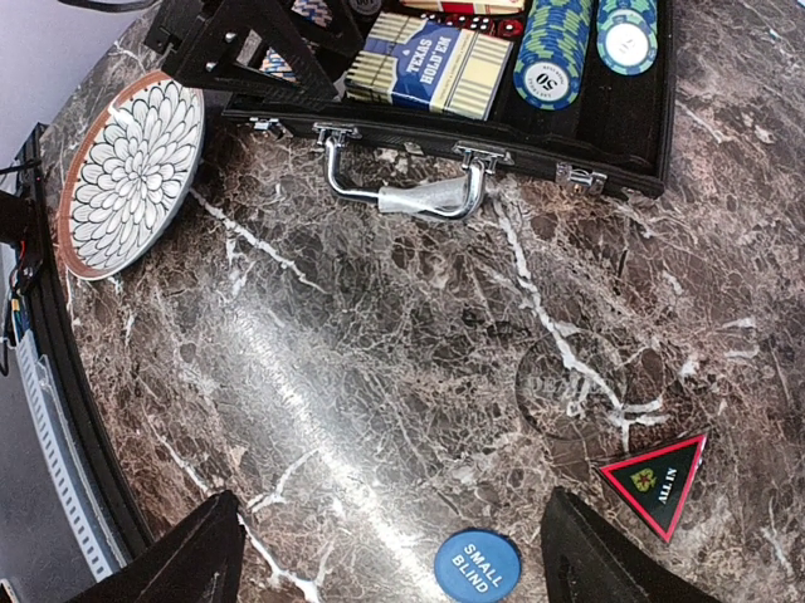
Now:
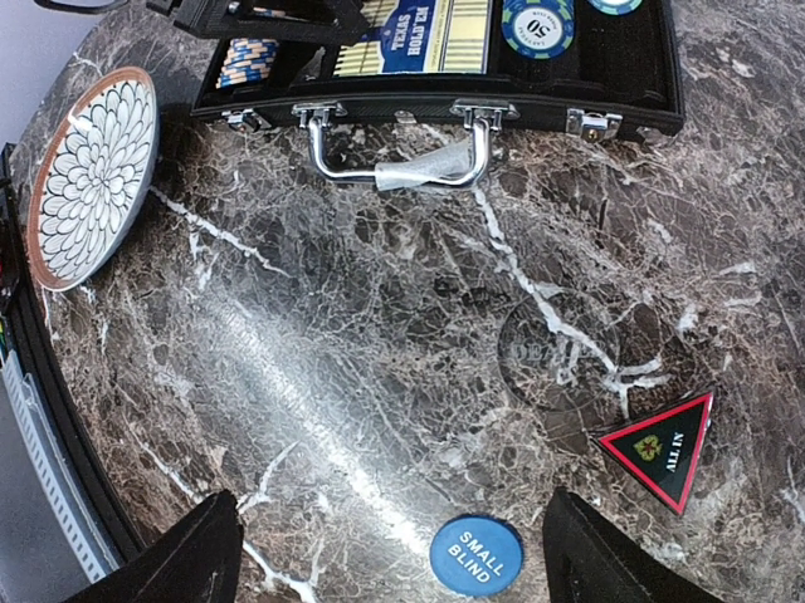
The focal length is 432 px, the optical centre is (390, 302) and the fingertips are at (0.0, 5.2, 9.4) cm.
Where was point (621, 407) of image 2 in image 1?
[622, 441]
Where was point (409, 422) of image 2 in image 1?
[427, 439]
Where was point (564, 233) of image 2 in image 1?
[585, 277]
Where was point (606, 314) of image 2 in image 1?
[617, 356]
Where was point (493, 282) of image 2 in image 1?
[517, 317]
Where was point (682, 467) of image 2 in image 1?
[672, 500]
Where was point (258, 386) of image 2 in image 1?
[285, 392]
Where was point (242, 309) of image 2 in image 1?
[274, 318]
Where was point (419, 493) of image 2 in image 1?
[430, 505]
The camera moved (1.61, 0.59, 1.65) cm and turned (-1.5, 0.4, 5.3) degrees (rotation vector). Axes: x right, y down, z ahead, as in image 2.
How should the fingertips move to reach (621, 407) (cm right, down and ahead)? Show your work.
Match in image 1: (622, 441)
Lens distortion: too large to triangulate
Depth by eye ≈ 18.5 cm
Right of the camera ≈ 11.2 cm
Down from the camera ≈ 5.1 cm
From the fingertips = (right, down, depth) - fingertips = (11.2, 5.1, 18.5) - (0.0, 5.2, 9.4) = (11.2, -0.1, 9.1) cm
Between the fingers? no
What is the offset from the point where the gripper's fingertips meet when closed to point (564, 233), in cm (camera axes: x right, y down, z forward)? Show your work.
Match in image 1: (585, 277)
Lens distortion: too large to triangulate
Depth by eye ≈ 20.4 cm
Right of the camera ≈ 8.7 cm
Down from the camera ≈ -3.5 cm
From the fingertips = (right, down, depth) - fingertips = (8.7, -3.5, 20.4) - (0.0, 5.2, 9.4) = (8.7, -8.7, 11.0) cm
Between the fingers? no
